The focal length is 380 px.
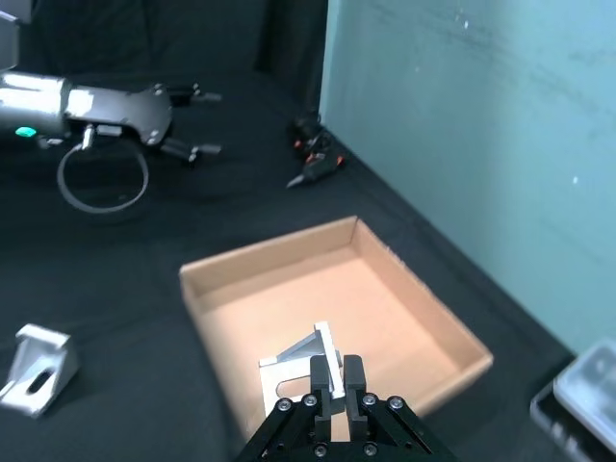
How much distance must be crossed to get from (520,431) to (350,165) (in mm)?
410

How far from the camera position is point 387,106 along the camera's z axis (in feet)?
3.046

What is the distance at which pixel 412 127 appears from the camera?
873 mm

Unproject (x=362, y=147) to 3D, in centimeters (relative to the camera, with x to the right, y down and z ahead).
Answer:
(15.4, -23.4, 105.6)

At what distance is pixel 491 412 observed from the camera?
32.4 cm

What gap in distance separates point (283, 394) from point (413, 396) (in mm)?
112

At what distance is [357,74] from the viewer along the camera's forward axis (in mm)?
1002

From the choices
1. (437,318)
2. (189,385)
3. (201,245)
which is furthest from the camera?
(201,245)

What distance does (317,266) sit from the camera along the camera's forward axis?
0.423 m

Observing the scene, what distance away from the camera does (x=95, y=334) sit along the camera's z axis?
1.059 feet

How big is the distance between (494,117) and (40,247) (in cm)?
72.2

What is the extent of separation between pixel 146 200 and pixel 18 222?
13.1 centimetres

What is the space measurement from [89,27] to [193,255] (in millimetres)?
626

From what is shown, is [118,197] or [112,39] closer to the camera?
[118,197]

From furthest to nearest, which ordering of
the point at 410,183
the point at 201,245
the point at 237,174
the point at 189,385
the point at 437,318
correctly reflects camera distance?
1. the point at 410,183
2. the point at 237,174
3. the point at 201,245
4. the point at 437,318
5. the point at 189,385

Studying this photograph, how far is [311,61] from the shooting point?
100.7cm

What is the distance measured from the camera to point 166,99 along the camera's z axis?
1.332ft

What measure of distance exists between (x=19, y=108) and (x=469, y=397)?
1.588 ft

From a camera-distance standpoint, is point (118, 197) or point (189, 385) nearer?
point (189, 385)

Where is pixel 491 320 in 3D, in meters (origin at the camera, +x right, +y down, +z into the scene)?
(0.196, 0.095, 0.402)

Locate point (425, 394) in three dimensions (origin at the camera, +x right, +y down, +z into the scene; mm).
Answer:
(103, 141, 327)

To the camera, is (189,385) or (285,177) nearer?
(189,385)

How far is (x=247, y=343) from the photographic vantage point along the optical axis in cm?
33.8
